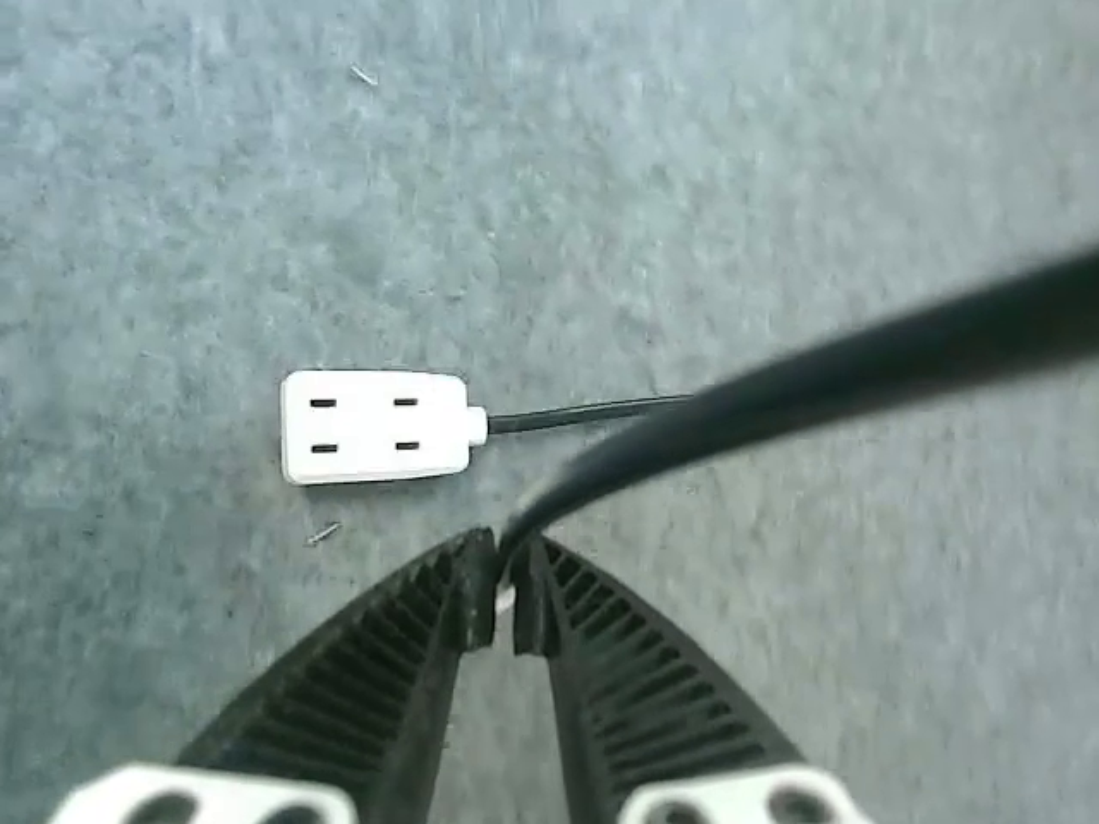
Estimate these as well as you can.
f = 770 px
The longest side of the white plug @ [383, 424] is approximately 6 cm.
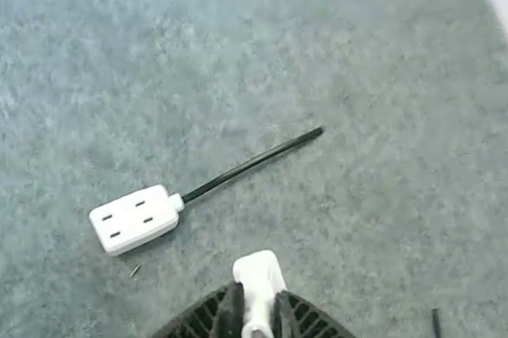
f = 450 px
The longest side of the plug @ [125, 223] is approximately 6 cm.
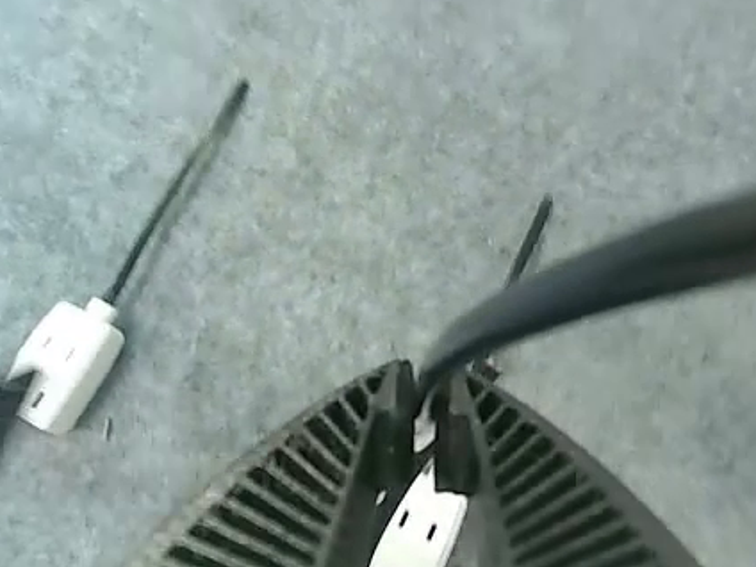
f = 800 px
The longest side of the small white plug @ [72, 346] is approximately 6 cm.
